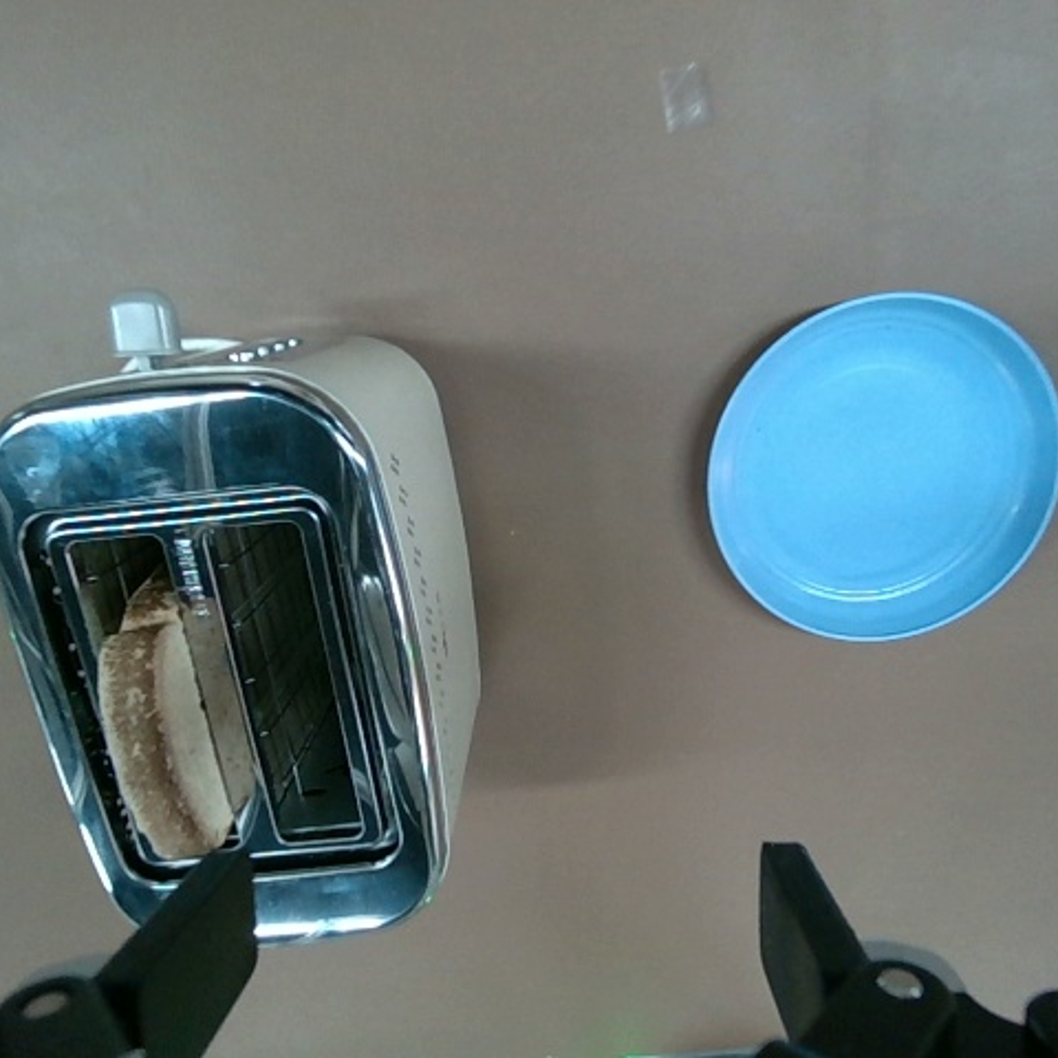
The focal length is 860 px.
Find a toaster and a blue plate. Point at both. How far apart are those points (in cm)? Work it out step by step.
Toaster: pixel (274, 479), depth ≈ 30.6 cm
Blue plate: pixel (884, 474), depth ≈ 48.6 cm
Gap in the image plane ≈ 28.7 cm
Depth gap = 48.6 - 30.6 = 18.0 cm
Distance = √(gap in the image plane² + depth gap²) = √(28.7² + 18.0²) = 33.9 cm
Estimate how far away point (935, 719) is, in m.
0.55
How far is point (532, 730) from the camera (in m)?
0.55
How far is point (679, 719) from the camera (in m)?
0.54
